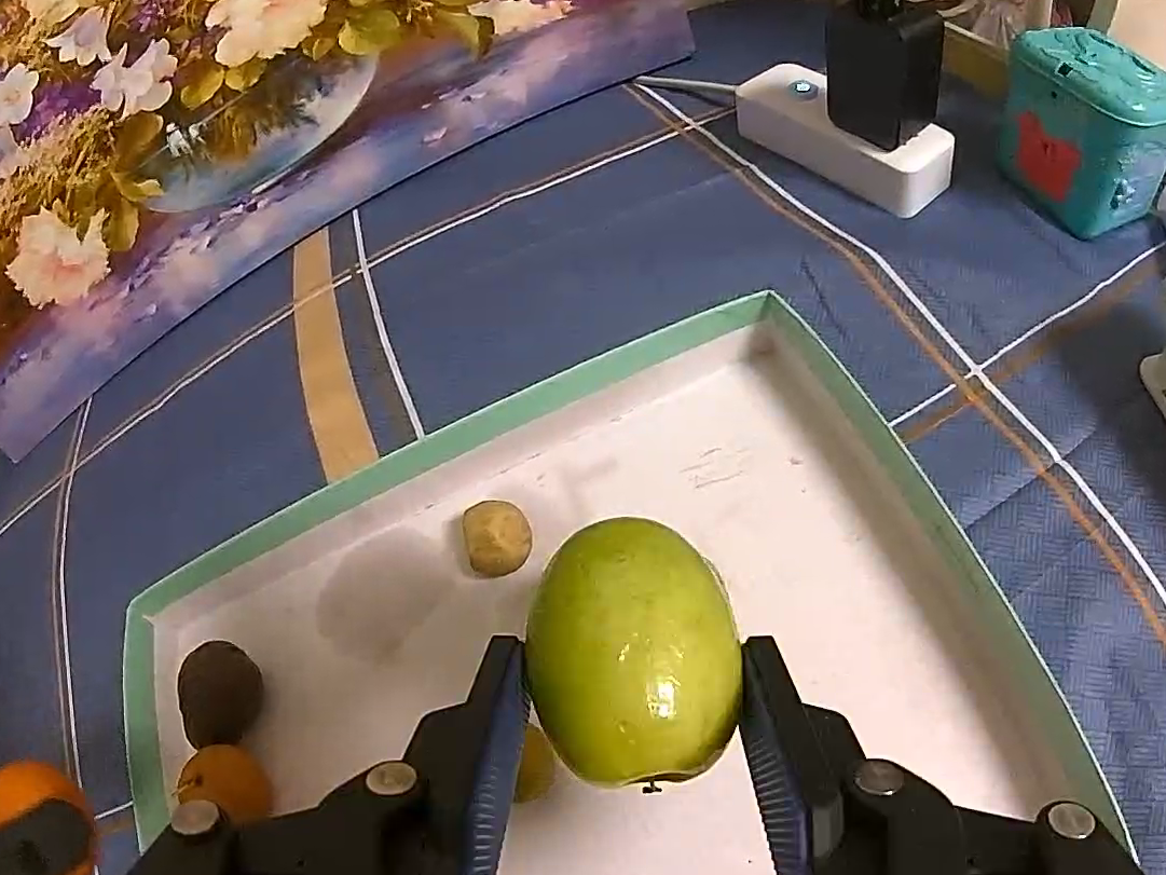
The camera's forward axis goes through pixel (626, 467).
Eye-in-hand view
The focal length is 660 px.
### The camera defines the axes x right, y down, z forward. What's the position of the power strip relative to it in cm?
7.8, -19.1, 28.9

